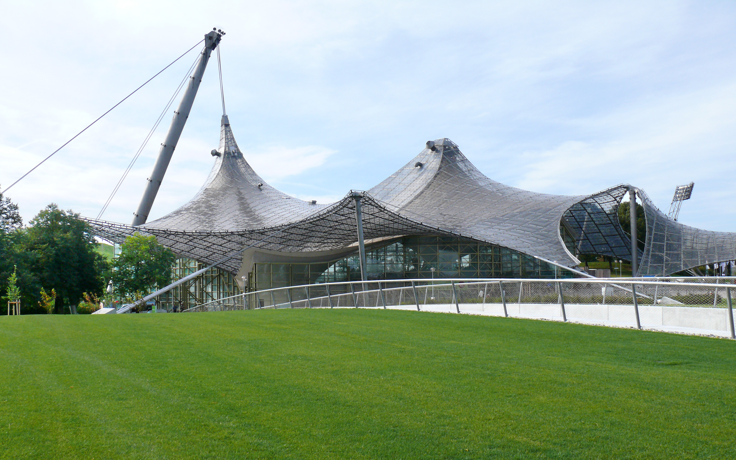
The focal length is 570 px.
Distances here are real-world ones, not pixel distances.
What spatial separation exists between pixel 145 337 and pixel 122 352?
184cm

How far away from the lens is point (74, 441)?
4.29 m

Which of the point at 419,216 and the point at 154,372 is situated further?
the point at 419,216

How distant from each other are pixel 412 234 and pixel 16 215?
89.6 ft

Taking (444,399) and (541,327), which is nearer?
(444,399)

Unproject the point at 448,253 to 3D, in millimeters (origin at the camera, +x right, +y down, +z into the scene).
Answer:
(6067, 1802, 43375)

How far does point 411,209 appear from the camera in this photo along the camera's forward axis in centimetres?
4028

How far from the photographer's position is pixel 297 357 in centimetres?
775

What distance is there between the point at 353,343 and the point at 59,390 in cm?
435

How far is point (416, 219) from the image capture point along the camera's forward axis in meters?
37.1

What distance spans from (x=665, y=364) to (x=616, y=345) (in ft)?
4.68

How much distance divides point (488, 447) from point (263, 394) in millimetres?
2427

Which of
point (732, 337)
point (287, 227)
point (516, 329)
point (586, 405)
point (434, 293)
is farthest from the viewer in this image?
point (287, 227)

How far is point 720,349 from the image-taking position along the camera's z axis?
7.82m

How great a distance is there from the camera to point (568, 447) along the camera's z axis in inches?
163

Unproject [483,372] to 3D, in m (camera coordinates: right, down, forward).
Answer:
(1.32, 1.64, 6.57)

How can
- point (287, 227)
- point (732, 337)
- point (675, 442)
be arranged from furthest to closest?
point (287, 227), point (732, 337), point (675, 442)

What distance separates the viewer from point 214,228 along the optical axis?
133 ft

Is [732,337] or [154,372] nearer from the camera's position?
[154,372]

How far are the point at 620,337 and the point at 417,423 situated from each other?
5.80 metres

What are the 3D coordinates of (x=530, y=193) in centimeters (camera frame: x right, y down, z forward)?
(1213, -276, 4291)

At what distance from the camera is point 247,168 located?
53812 mm

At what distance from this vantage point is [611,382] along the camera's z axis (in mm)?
5980
